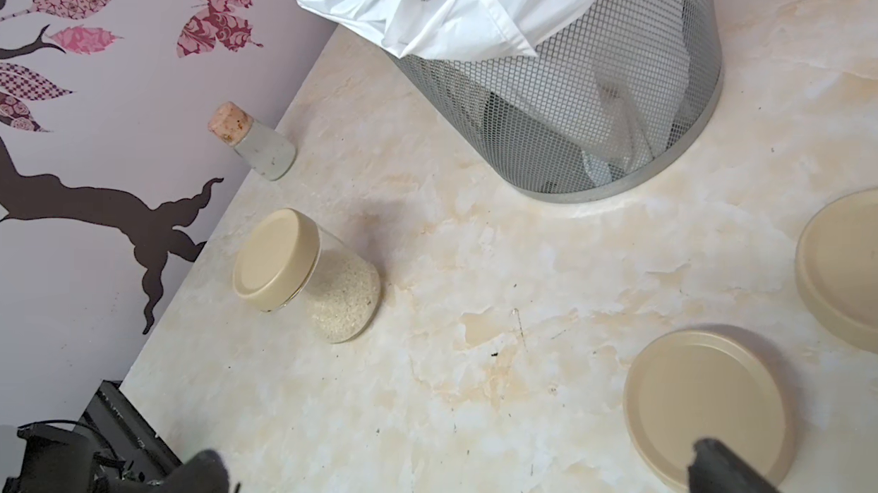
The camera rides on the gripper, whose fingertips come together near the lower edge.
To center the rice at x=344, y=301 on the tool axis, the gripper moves 0.107 m left and 0.178 m down.
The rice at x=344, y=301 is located 0.352 m from the end effector's fingertips.
